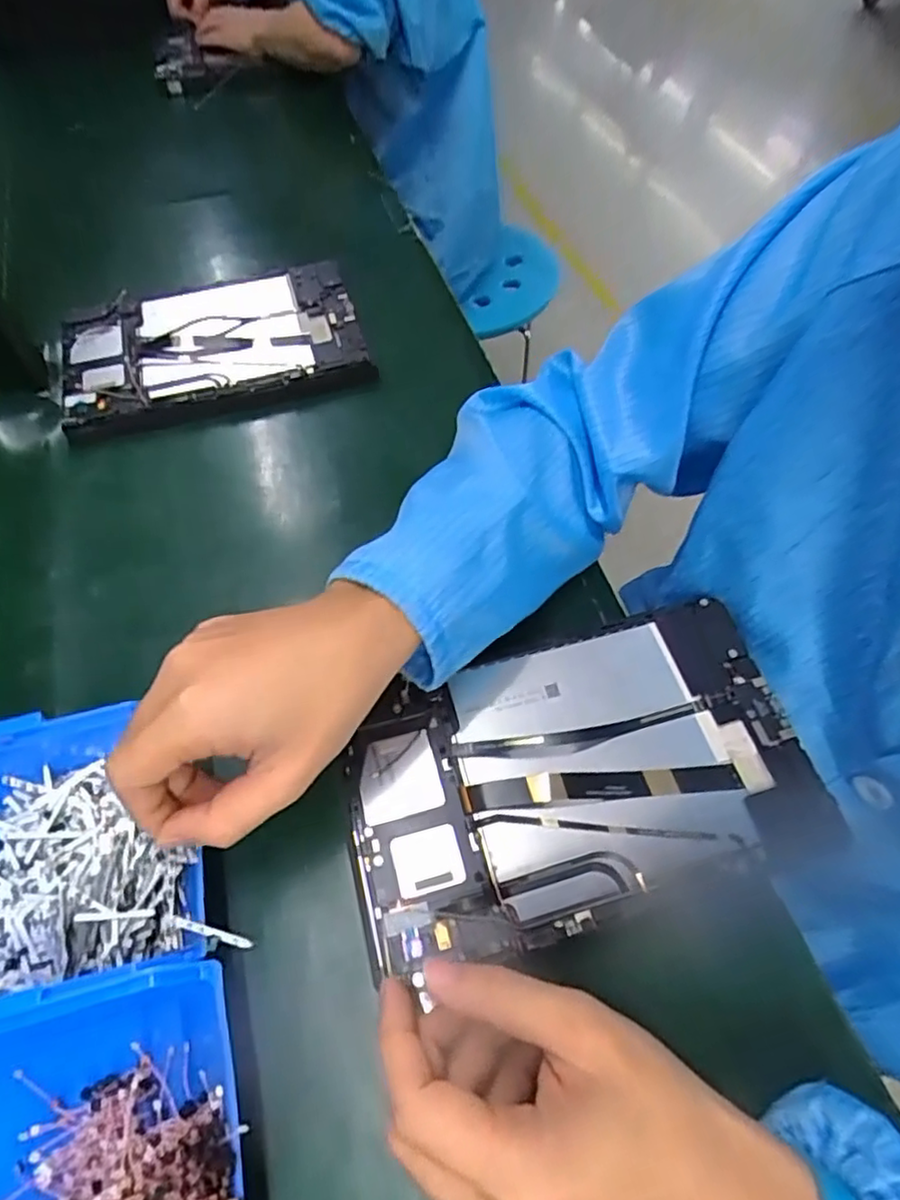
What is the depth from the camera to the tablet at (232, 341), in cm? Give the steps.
Opposite edges: (52, 385), (361, 326)
Actual size parallel to the image plane: about 26.5 cm
Size in pixels = sqrt((361 - 52)^2 + (385 - 326)^2) = 315 px
Focal length: about 640 px
Depth = focal length * actual size / size in pixels = 640 * 26.5 / 315 = 53.8 cm
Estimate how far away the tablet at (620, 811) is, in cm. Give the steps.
Opposite edges: (348, 853), (783, 715)
Actual size parallel to the image plane: about 24.2 cm
Size in pixels = sqrt((783 - 348)^2 + (853 - 715)^2) = 456 px
Depth = focal length * actual size / size in pixels = 640 * 24.2 / 456 = 34.0 cm
